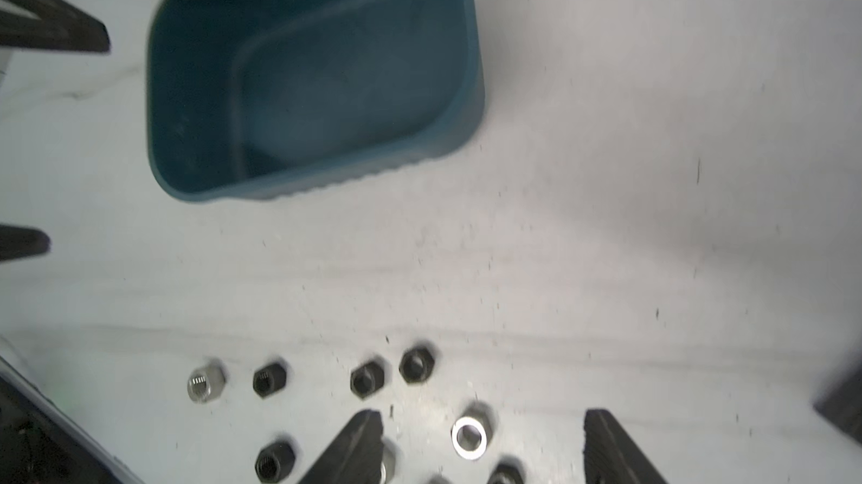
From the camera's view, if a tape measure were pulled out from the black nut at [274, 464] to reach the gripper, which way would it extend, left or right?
Right.
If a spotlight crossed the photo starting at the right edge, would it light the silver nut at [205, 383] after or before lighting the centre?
After.
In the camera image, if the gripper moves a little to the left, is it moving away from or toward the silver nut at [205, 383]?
Toward.
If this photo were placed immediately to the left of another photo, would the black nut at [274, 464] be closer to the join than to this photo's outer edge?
No.
